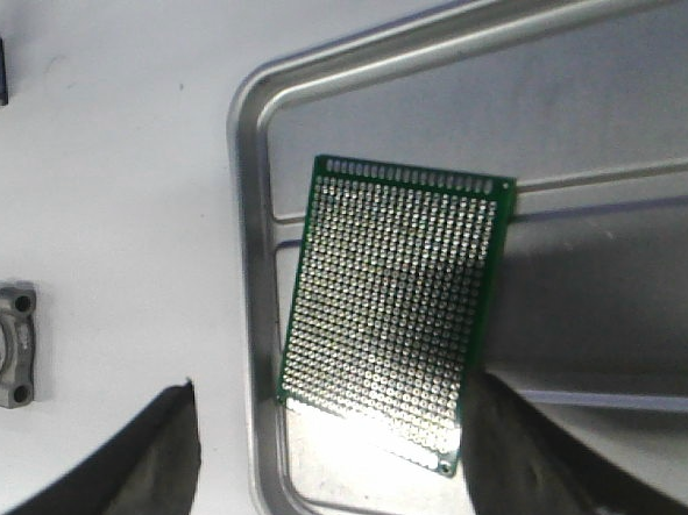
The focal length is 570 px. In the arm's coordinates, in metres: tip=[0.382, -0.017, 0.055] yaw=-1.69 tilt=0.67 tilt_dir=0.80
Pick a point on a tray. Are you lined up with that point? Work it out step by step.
Tray: pixel (566, 98)
Spot straight below the gripper: (426, 384)
Error right in the picture: about 0.038 m
Error up in the picture: about 0.071 m
Picture right, in the arm's axes = (cos(yaw), sin(yaw)) = (cos(-1.69), sin(-1.69)) = (-0.119, -0.993)
Picture up, in the arm's axes = (-sin(yaw), cos(yaw)) = (0.993, -0.119)
Move = error right * picture right + error up * picture up = 0.038 * (-0.119, -0.993) + 0.071 * (0.993, -0.119) = (0.066, -0.046) m
Goal = tip + move = (0.382, -0.017) + (0.066, -0.046) = (0.448, -0.063) m
Distance to move = sqrt(0.066^2 + (-0.046)^2) = 0.080 m
Lined up (within 0.02 m)? 0.080 >= 0.02, so no
